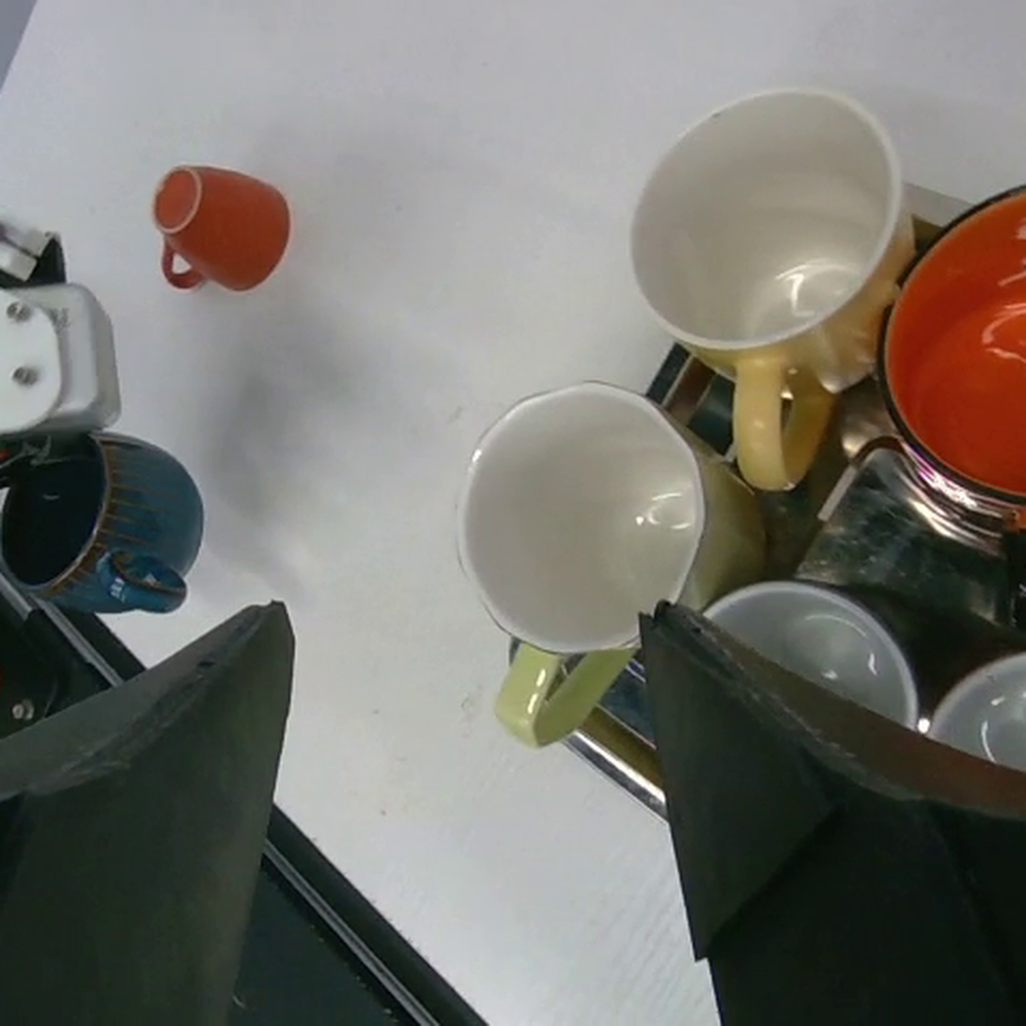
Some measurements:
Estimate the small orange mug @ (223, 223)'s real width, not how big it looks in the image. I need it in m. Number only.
0.070
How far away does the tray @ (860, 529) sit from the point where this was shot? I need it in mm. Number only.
313
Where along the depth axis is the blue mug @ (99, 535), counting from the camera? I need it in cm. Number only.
34.9
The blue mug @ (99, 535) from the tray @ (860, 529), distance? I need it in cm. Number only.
30.5
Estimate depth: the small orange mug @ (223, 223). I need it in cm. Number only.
44.6
